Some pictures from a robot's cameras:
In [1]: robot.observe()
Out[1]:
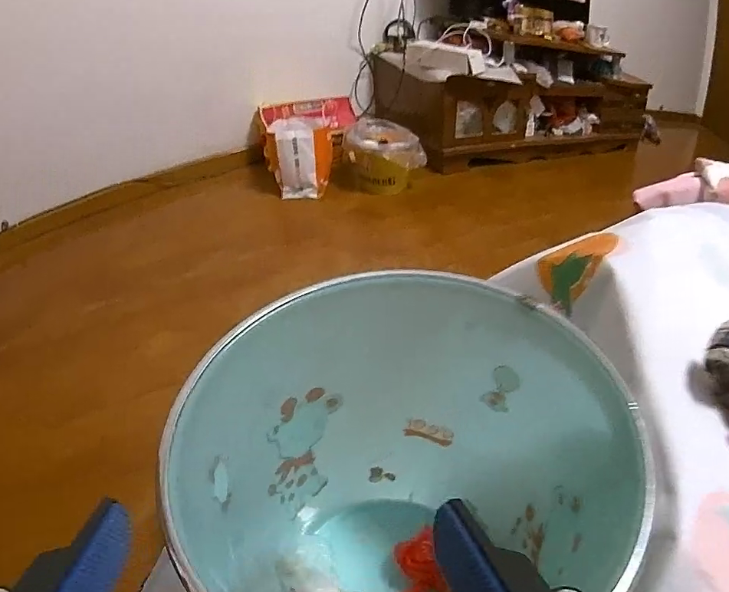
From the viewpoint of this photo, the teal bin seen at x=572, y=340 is 0.24 m away.
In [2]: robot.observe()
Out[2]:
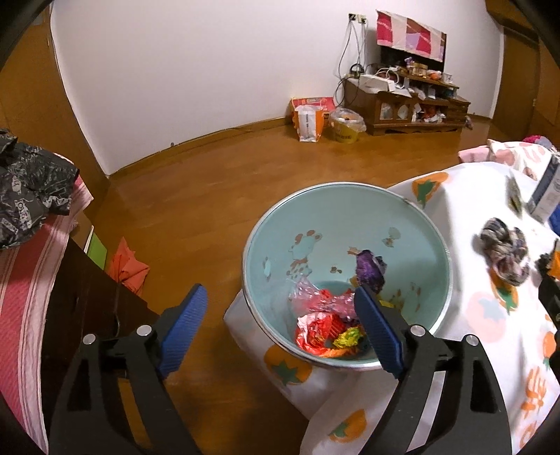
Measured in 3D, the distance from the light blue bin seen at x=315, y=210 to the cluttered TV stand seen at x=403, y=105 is 1.79 m.
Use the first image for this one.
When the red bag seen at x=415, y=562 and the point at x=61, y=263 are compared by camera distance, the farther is the point at x=61, y=263.
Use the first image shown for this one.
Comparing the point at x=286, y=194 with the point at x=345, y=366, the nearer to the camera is the point at x=345, y=366.
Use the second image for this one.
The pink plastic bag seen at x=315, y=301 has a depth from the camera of 0.32 m.
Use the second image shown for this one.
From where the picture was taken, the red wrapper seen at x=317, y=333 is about 0.30 m away.
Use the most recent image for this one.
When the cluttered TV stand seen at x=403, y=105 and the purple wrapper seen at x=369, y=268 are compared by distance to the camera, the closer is the purple wrapper.
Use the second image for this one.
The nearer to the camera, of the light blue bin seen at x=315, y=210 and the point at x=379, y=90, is the light blue bin seen at x=315, y=210.
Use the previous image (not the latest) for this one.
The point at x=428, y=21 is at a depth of 1.86 m.
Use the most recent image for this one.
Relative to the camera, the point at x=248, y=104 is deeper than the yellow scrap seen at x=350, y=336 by 1.30 m.
